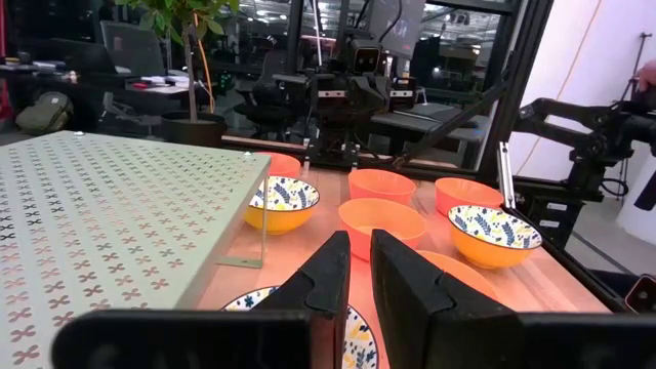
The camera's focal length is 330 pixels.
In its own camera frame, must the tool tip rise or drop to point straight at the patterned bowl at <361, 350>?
down
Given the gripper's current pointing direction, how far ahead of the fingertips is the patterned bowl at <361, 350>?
0.085 m
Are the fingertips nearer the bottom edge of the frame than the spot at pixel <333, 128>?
yes
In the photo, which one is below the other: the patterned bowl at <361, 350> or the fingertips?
the patterned bowl at <361, 350>
